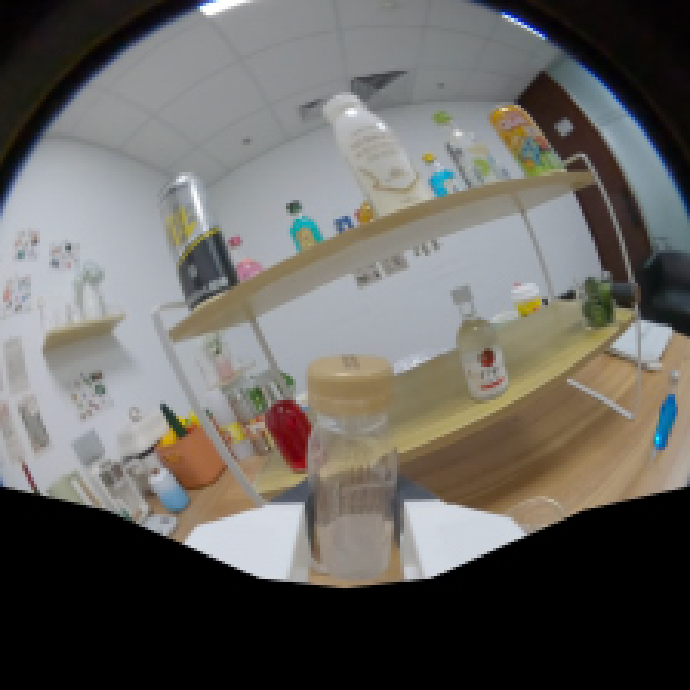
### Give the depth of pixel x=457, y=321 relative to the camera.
1981 millimeters

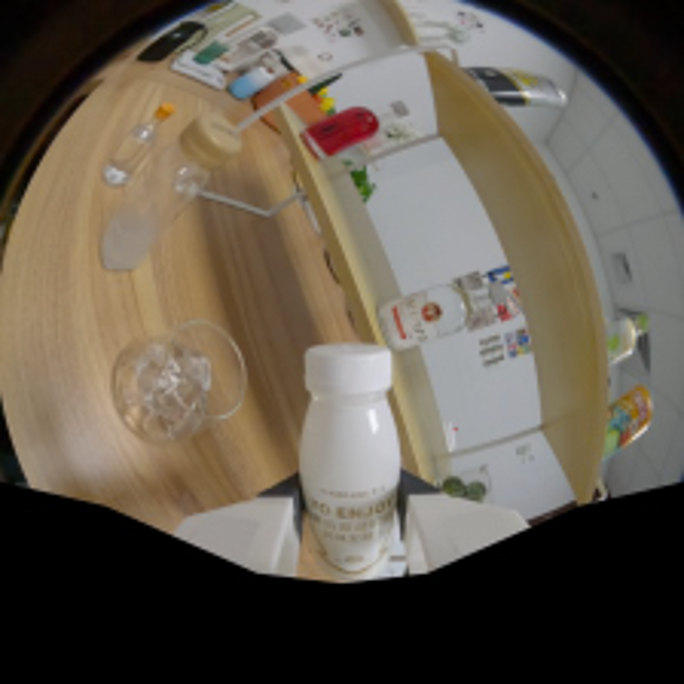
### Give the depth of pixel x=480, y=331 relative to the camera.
1800 millimeters

